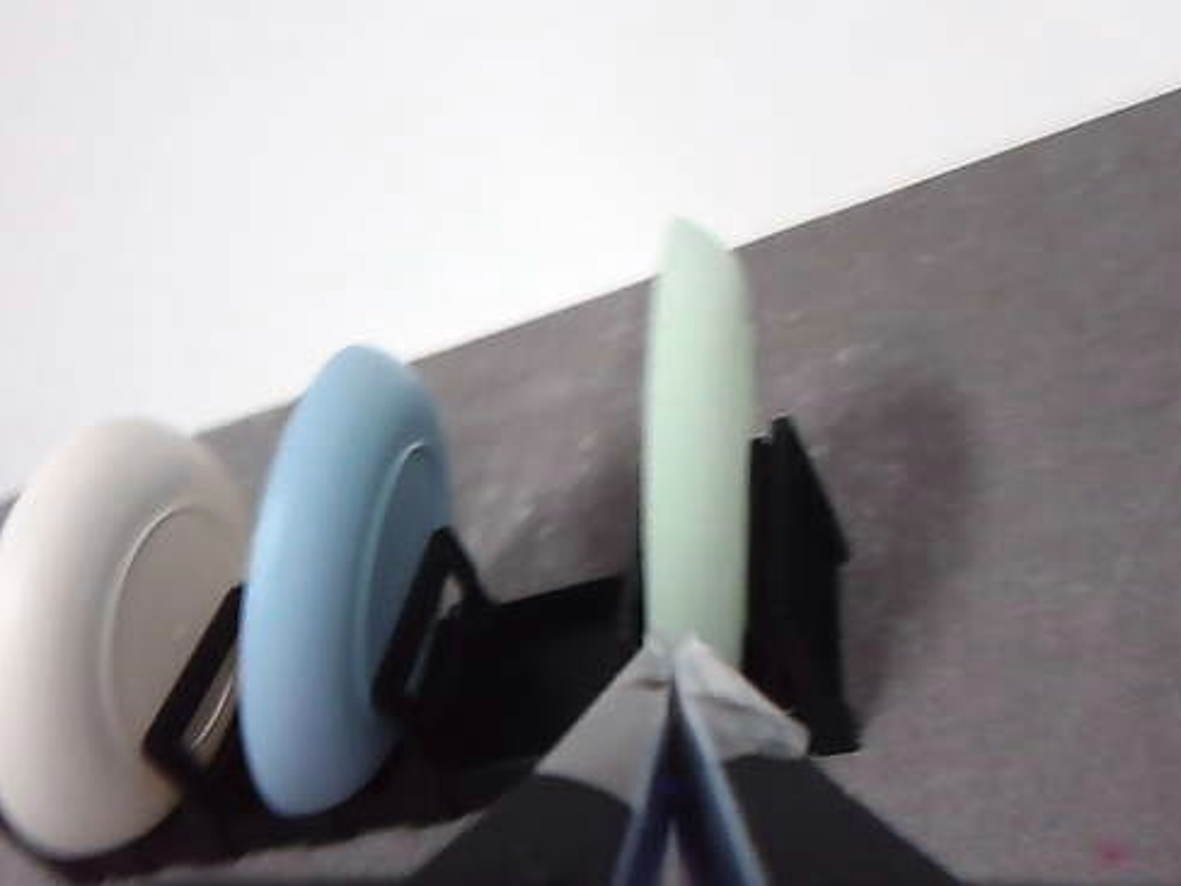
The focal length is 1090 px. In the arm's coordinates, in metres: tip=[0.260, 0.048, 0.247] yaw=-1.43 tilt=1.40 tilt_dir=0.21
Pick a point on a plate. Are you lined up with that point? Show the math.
Plate: pixel (119, 548)
Going straight down, the gripper lands: below the picture
Gap right in the picture ≈ -0.281 m
Gap up in the picture ≈ 0.272 m
Picture right, in the arm's axes = (cos(yaw), sin(yaw)) = (cos(-1.43), sin(-1.43)) = (0.140, -0.990)
Picture up, in the arm's axes = (-sin(yaw), cos(yaw)) = (0.990, 0.140)
Move = gap right × picture right + gap up × picture up = -0.281 × (0.140, -0.990) + 0.272 × (0.990, 0.140) = (0.230, 0.316) m
New position = tip + move = (0.260, 0.048) + (0.230, 0.316) = (0.490, 0.364) m
Distance to move = √(0.230² + 0.316²) = 0.391 m
Lined up (within 0.02 m)? 0.391 ≥ 0.02, so no
